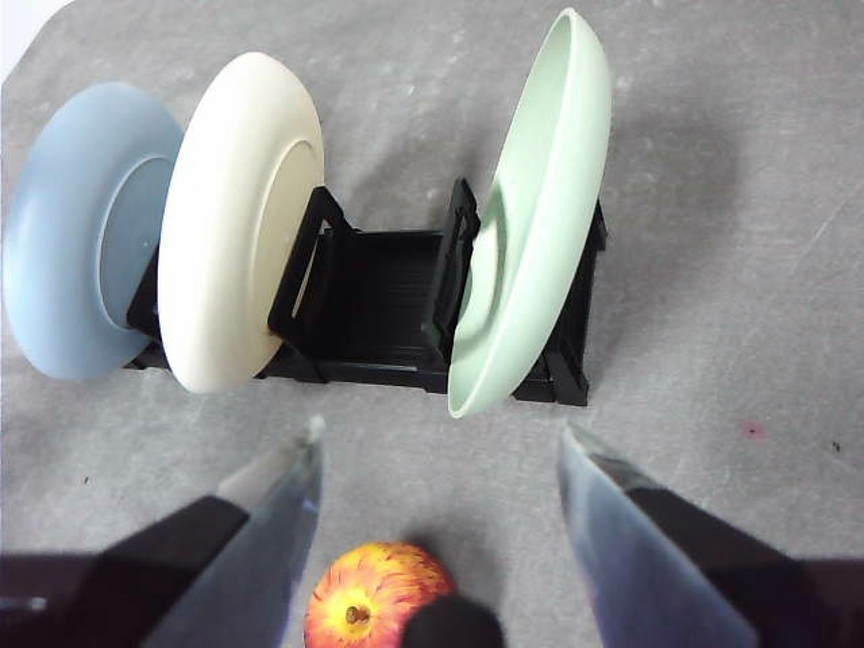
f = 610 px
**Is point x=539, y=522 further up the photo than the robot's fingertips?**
no

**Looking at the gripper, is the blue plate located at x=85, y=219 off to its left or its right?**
left

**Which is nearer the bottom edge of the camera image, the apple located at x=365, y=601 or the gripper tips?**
the apple located at x=365, y=601

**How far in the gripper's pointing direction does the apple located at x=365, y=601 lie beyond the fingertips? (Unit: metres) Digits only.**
0.098

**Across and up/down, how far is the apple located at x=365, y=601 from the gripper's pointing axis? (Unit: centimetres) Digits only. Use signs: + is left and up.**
+3.5, -14.7

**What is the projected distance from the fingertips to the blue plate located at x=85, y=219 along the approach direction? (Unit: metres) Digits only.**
0.228

